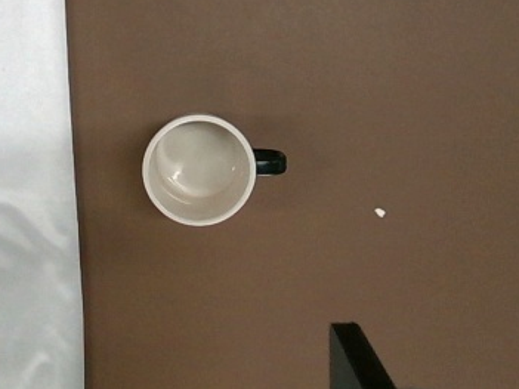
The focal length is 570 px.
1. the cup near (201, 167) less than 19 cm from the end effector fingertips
no
